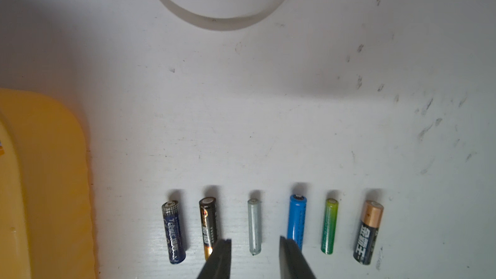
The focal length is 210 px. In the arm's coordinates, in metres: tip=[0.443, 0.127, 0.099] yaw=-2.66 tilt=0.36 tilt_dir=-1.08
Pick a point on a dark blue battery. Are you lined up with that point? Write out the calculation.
Dark blue battery: pixel (176, 250)
Spot straight below the gripper: (254, 182)
Offset right in the image ≈ -0.064 m
Offset up in the image ≈ -0.051 m
Image right, in the arm's axes = (cos(yaw), sin(yaw)) = (cos(-2.66), sin(-2.66)) = (-0.886, -0.463)
Image up, in the arm's axes = (-sin(yaw), cos(yaw)) = (0.463, -0.886)
Move = offset right × image right + offset up × image up = -0.064 × (-0.886, -0.463) + (-0.051) × (0.463, -0.886) = (0.033, 0.075) m
Goal = tip + move = (0.443, 0.127) + (0.033, 0.075) = (0.476, 0.202) m
Distance to move = √(0.033² + 0.075²) = 0.082 m
Lined up (within 0.02 m)? 0.082 ≥ 0.02, so no
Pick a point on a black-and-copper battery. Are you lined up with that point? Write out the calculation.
Black-and-copper battery: pixel (373, 207)
Spot straight below the gripper: (254, 182)
Offset right in the image ≈ 0.098 m
Offset up in the image ≈ -0.016 m
Image right, in the arm's axes = (cos(yaw), sin(yaw)) = (cos(-2.66), sin(-2.66)) = (-0.886, -0.463)
Image up, in the arm's axes = (-sin(yaw), cos(yaw)) = (0.463, -0.886)
Move = offset right × image right + offset up × image up = 0.098 × (-0.886, -0.463) + (-0.016) × (0.463, -0.886) = (-0.094, -0.031) m
Goal = tip + move = (0.443, 0.127) + (-0.094, -0.031) = (0.349, 0.096) m
Distance to move = √((-0.094)² + (-0.031)²) = 0.099 m
Lined up (within 0.02 m)? 0.099 ≥ 0.02, so no
